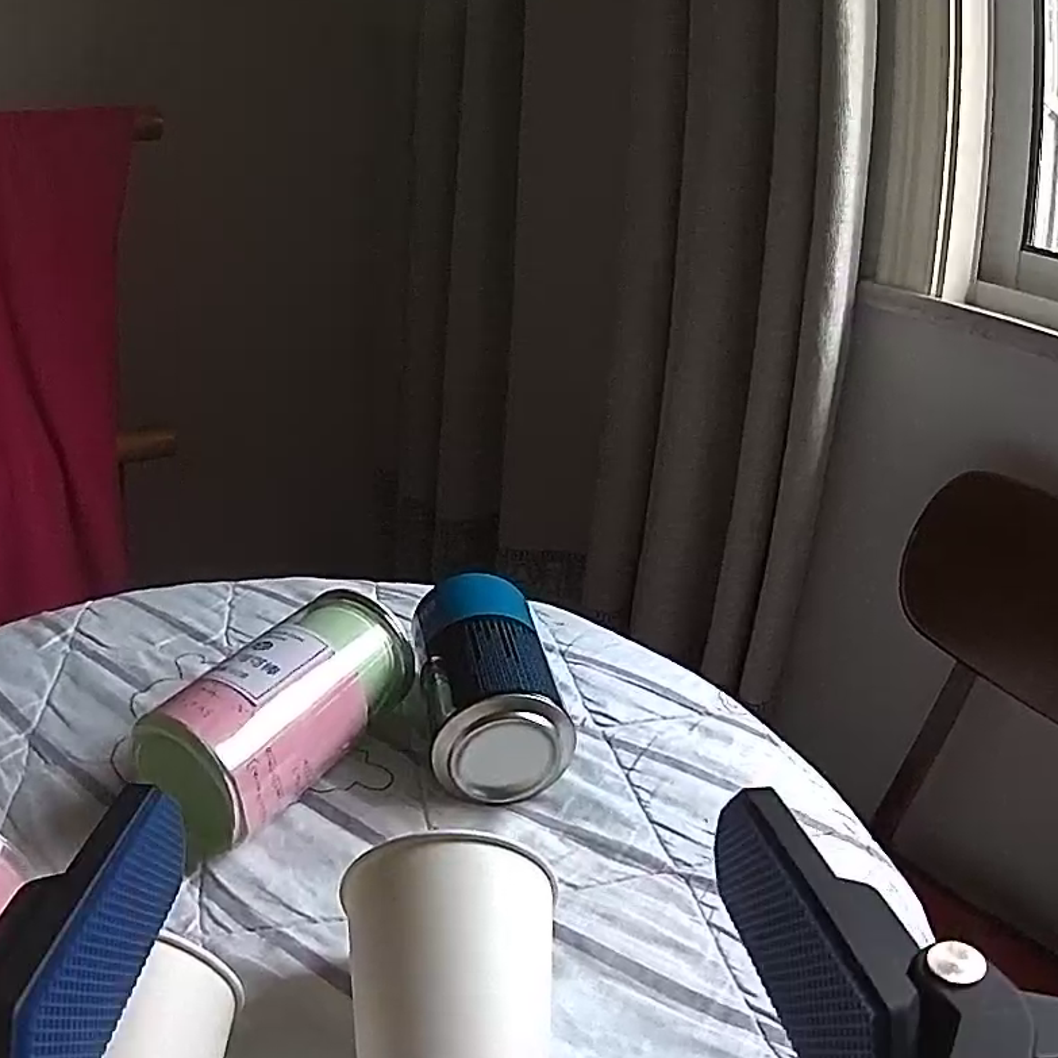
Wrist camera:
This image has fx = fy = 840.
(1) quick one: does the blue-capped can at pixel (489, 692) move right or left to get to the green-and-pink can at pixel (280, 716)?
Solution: left
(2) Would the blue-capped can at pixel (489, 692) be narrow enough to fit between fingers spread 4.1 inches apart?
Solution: Yes.
